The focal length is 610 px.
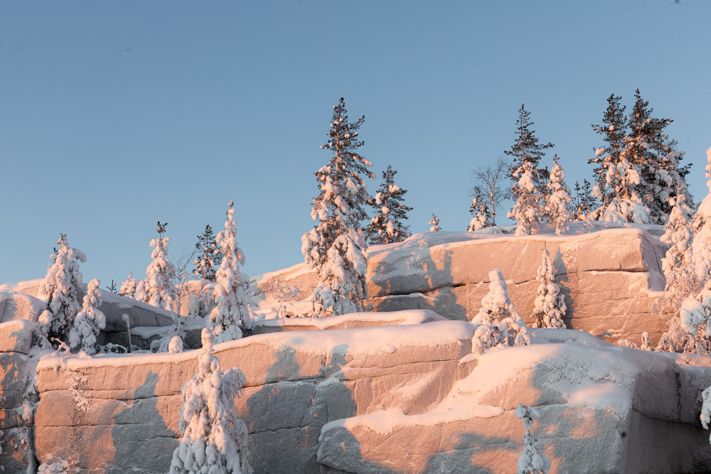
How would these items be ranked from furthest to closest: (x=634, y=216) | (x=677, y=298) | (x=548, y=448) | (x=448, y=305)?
(x=634, y=216)
(x=448, y=305)
(x=677, y=298)
(x=548, y=448)

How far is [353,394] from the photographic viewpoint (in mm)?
17766

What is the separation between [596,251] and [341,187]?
12307mm

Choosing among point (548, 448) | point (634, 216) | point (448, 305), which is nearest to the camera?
point (548, 448)

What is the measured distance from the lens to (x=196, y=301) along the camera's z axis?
33.9 m

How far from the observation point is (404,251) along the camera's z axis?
31.7 metres

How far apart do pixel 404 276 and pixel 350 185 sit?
529 cm

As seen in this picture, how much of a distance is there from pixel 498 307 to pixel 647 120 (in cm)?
3008

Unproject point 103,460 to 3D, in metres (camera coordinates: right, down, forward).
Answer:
(-7.73, 6.87, 18.83)

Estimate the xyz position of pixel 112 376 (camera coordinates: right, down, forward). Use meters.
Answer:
(-7.66, 4.40, 19.38)

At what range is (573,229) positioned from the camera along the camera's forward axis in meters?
33.5

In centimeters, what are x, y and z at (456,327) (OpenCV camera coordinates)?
(304, 271, 1844)

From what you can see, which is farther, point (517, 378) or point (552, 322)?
point (552, 322)

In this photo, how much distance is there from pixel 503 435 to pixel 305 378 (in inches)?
231

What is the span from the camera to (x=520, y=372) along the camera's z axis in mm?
16250

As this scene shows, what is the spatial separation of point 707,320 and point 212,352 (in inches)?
617

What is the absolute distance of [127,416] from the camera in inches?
747

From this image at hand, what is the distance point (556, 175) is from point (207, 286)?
2092 cm

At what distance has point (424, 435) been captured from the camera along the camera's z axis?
16219 millimetres

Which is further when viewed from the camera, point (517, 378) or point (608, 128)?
point (608, 128)

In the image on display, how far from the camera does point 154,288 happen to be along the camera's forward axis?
3806 centimetres

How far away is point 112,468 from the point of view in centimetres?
1870

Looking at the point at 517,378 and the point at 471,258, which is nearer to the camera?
the point at 517,378
